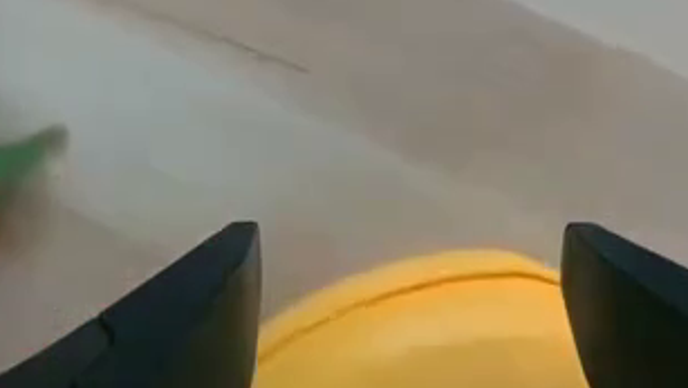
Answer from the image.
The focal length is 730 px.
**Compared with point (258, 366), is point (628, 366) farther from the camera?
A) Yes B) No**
B

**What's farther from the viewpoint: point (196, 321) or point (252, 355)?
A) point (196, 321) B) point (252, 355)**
B

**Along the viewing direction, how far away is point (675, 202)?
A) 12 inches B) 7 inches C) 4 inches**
B

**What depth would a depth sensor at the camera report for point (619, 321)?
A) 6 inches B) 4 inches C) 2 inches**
B

